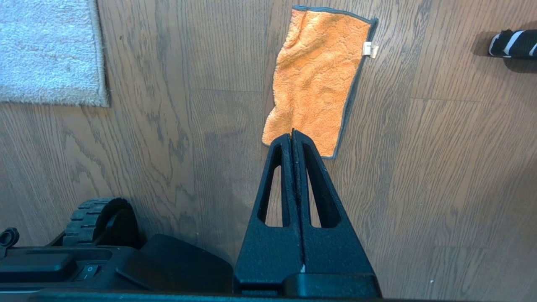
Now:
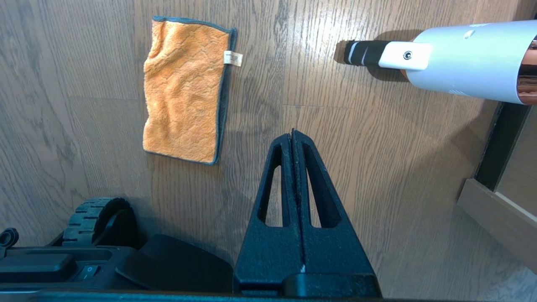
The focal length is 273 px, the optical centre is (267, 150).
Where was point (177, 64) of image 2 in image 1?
[312, 55]
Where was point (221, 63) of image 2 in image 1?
[360, 54]
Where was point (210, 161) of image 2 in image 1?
[330, 155]
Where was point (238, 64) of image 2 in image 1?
[373, 56]
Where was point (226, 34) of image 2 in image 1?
[368, 25]
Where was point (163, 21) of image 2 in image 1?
[306, 10]
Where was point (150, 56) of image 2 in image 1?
[286, 46]
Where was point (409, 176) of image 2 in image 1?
[526, 171]
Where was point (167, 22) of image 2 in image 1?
[308, 12]
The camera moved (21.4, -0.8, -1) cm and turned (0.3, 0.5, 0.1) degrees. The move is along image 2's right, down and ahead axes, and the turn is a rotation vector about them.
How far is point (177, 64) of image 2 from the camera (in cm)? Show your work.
Same point in image 1: (312, 55)
Lens distortion: small
Without the rotation = (312, 55) rotated by (-0.3, -0.5, -0.1) degrees = (309, 57)
Shift in x = 309 - 177 = 132 px
Pixels from centre = 309 - 267 = 42 px
Depth = (focal length × move right - pixels from centre × move ahead) / shift = (273 × 21.4 - 42 × (-1)) / 132 = (5842.2 - (-42)) / 132 = 5884.2 / 132 = 44.6 cm
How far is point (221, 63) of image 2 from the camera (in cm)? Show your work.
Same point in image 1: (360, 54)
Lens distortion: small
Without the rotation = (360, 54) rotated by (-0.3, -0.5, -0.1) degrees = (357, 56)
Shift in x = 357 - 221 = 136 px
Pixels from centre = 357 - 267 = 90 px
Depth = (focal length × move right - pixels from centre × move ahead) / shift = (273 × 21.4 - 90 × (-1)) / 136 = (5842.2 - (-90)) / 136 = 5932.2 / 136 = 43.6 cm
